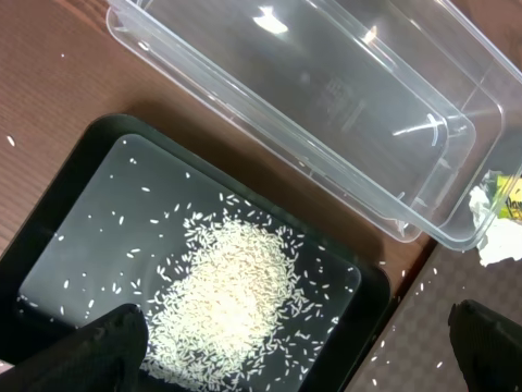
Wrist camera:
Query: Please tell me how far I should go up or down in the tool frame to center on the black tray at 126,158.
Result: Move 2.4 centimetres down.
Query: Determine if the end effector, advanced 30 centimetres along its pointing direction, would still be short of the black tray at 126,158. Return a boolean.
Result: false
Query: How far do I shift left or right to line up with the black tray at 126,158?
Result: 13.3 centimetres to the left or so.
